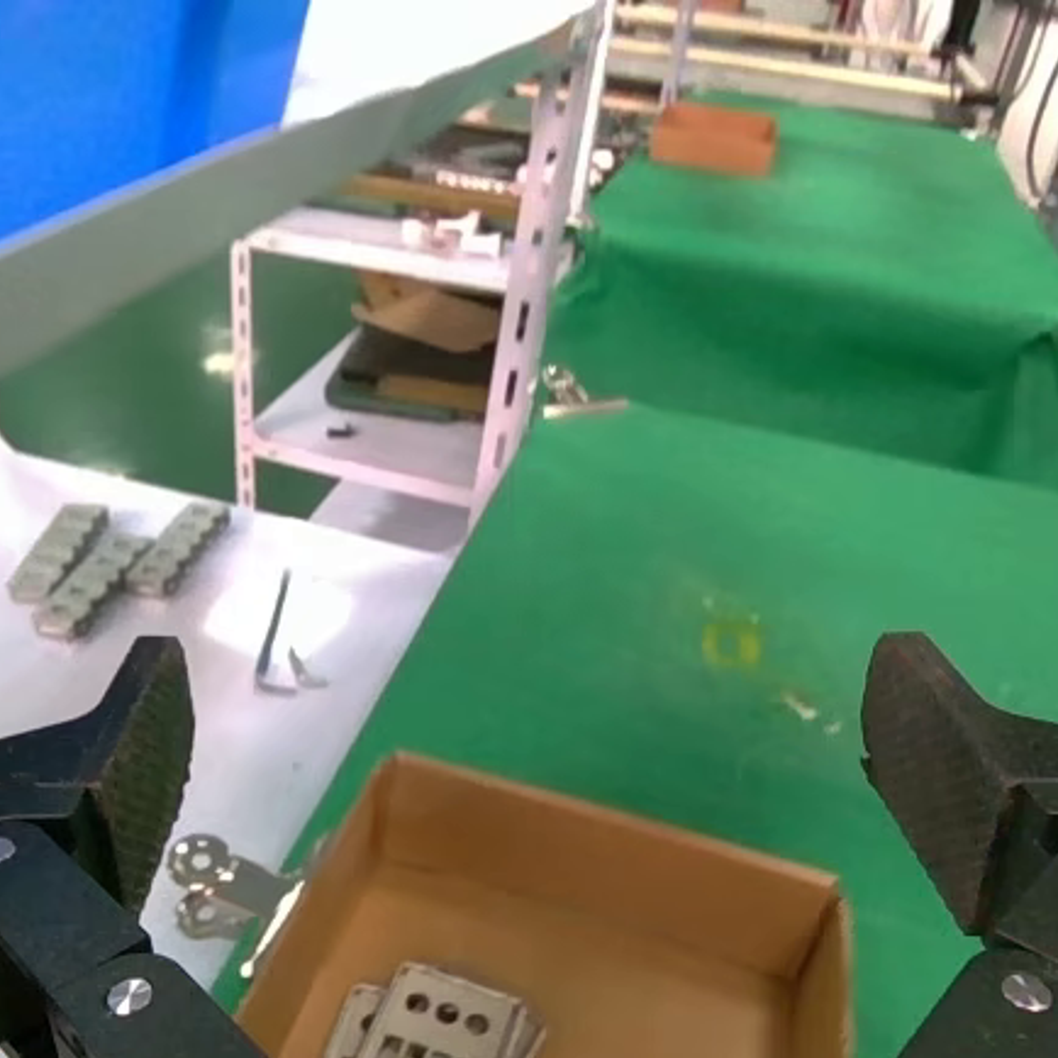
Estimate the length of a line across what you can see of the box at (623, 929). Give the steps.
Real span ≈ 20.4 cm
Edge pixels: (283, 933), (846, 927)
Apparent span = √((846 − 283)² + (933 − 927)²) = 563 px
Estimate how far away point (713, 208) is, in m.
1.389
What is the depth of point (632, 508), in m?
0.708
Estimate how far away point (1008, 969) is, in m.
0.088
